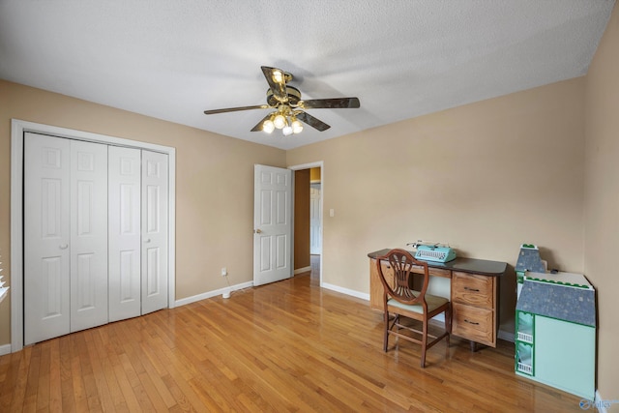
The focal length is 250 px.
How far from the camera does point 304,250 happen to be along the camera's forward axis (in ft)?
17.0

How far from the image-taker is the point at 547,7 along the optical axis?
1445 millimetres

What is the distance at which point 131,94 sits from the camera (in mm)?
2508

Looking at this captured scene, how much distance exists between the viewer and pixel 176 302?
331cm

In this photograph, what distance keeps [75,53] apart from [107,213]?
1.62m

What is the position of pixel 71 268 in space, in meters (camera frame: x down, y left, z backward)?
(0.64, 2.48, -2.58)

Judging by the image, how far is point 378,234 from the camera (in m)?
3.47

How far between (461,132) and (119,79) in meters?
3.48

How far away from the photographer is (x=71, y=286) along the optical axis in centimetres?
258

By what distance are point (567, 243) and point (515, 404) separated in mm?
1464

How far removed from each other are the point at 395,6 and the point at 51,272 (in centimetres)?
371

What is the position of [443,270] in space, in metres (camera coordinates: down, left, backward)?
(0.61, -1.28, -2.37)

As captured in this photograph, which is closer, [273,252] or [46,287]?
[46,287]

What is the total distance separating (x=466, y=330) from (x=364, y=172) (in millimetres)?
2231

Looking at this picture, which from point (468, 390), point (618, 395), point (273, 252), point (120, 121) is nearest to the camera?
point (618, 395)

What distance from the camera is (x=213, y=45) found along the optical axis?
5.83ft

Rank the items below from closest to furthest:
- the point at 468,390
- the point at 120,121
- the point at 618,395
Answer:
1. the point at 618,395
2. the point at 468,390
3. the point at 120,121

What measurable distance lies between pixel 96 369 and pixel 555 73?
4578 millimetres

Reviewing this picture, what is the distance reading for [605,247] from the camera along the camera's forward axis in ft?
5.22

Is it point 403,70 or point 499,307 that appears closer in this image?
point 403,70

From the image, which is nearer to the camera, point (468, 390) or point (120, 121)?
point (468, 390)

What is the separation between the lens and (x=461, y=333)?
89.5 inches

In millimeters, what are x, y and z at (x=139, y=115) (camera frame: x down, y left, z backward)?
(-1105, 2064, -3010)
